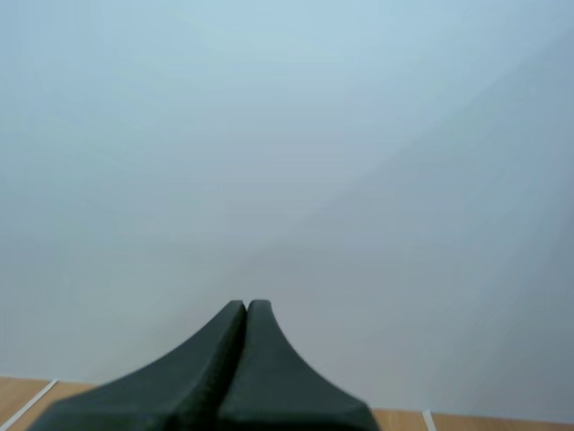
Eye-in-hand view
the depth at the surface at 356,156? Somewhere near 464 mm.
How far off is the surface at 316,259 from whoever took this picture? Roughly 499 mm.
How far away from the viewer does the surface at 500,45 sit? That's 421 mm.
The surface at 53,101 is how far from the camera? I'd say 488 mm.
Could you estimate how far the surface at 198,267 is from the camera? The camera is 522 mm from the surface at 198,267.
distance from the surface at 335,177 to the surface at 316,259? 117 mm
